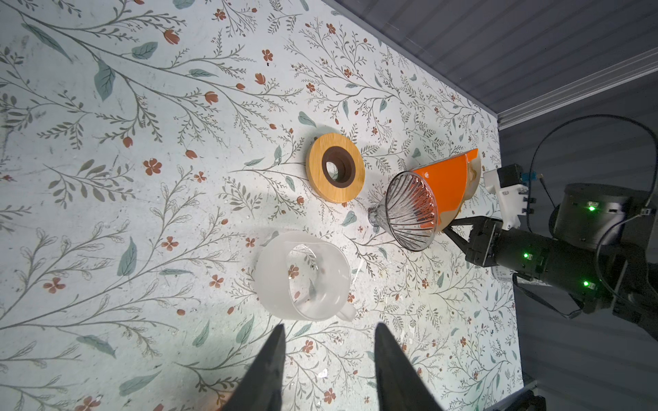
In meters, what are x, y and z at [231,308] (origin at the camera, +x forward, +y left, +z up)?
(0.271, 0.115, -0.113)

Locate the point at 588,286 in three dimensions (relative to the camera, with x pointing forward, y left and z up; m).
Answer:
(0.264, -0.298, -0.086)

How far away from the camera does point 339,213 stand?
0.369m

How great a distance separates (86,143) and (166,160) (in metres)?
0.065

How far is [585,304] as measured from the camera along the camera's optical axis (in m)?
0.278

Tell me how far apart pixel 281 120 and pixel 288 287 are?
223 mm

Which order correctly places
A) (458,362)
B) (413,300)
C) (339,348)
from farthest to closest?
(458,362)
(413,300)
(339,348)

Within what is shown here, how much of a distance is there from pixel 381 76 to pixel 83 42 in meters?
0.431

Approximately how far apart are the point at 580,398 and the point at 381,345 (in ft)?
2.813

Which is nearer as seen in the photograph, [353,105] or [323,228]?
[323,228]

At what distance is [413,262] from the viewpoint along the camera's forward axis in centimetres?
44.2

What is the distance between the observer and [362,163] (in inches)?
14.63

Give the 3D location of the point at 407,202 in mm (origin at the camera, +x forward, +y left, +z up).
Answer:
(378, -129, 5)

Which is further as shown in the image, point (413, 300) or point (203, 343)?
point (413, 300)

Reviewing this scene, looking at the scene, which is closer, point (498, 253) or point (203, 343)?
point (203, 343)

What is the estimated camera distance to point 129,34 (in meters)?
0.253

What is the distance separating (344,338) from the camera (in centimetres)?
34.4

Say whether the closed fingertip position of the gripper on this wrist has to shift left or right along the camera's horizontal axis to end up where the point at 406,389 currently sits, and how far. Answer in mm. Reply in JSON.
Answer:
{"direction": "right", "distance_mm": 22}

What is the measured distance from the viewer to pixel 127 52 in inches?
9.85

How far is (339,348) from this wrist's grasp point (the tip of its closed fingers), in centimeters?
28.4

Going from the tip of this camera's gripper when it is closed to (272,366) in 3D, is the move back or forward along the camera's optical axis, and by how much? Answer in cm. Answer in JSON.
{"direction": "back", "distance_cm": 2.2}

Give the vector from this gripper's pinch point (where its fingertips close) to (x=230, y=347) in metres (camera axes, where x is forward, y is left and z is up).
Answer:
(0.171, 0.113, -0.101)

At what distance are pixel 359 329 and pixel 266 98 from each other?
0.352 meters

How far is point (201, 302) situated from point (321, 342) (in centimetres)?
16.8

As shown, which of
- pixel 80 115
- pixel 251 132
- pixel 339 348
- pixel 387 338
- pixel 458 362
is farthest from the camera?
pixel 458 362

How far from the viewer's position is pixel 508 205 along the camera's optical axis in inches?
13.62

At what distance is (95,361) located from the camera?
0.208 m
